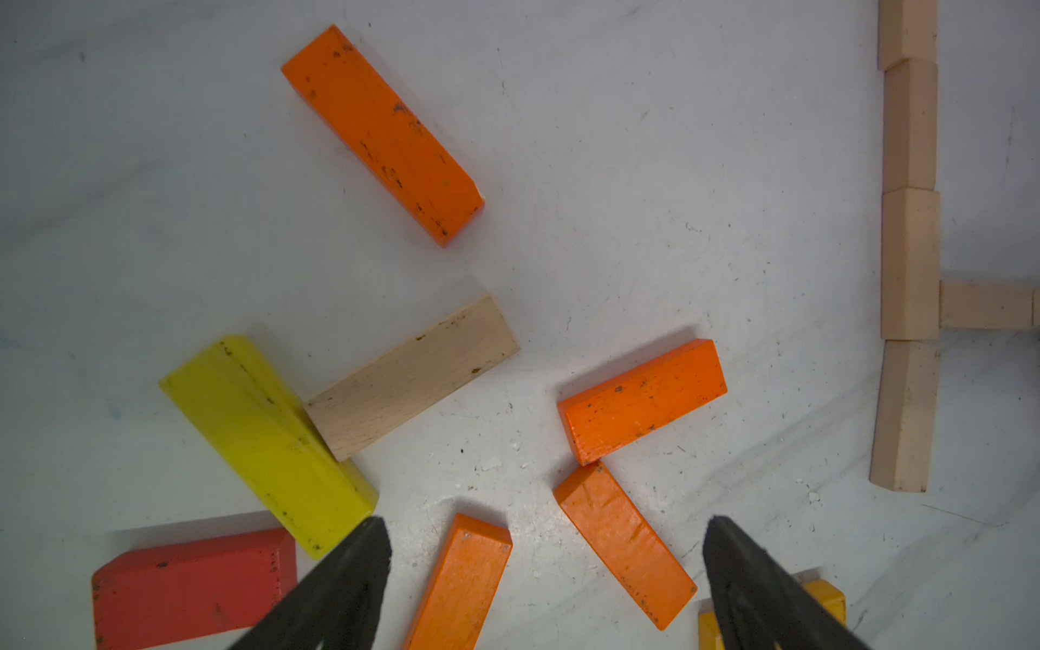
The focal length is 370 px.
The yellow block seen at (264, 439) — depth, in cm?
14.4 centimetres
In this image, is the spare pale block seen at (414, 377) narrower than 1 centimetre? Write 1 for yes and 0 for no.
0
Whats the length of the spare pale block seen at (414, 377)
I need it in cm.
8.8 centimetres
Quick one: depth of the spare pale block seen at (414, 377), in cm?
15.7 centimetres
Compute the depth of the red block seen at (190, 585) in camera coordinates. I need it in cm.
14.0 centimetres
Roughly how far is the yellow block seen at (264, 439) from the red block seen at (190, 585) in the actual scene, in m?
0.057 metres
